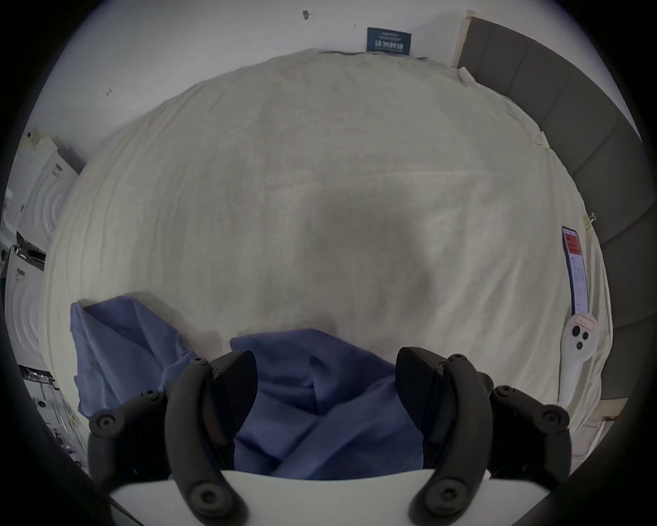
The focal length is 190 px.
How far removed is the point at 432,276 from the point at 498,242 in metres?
0.09

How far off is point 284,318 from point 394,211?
0.13 meters

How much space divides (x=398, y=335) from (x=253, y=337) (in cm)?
10.9

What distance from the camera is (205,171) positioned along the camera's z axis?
0.639 ft

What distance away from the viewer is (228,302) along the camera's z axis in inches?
5.75

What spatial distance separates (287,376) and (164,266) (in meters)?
0.17

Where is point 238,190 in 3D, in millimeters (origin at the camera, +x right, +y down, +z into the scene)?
(-94, -76, 179)

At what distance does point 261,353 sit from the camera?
12.9cm

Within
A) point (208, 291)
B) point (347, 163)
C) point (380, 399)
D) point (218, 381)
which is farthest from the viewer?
point (347, 163)

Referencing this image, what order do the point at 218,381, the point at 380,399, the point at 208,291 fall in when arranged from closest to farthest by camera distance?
the point at 218,381
the point at 380,399
the point at 208,291

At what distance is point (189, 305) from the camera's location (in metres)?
0.15

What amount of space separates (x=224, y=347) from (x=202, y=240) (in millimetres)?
103

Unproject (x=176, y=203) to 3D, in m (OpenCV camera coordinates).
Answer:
(-0.185, -0.073, 0.182)

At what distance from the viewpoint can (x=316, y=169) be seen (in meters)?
0.18

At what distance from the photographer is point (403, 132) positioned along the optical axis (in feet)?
0.64

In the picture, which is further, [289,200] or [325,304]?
[289,200]

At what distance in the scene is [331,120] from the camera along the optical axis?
0.21 meters

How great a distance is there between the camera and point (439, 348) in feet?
0.42

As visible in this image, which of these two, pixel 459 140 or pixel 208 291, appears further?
pixel 459 140

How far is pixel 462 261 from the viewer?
0.15m

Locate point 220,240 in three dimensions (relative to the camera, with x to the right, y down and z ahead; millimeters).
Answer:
(-101, -22, 163)

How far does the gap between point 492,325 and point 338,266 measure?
0.496 ft
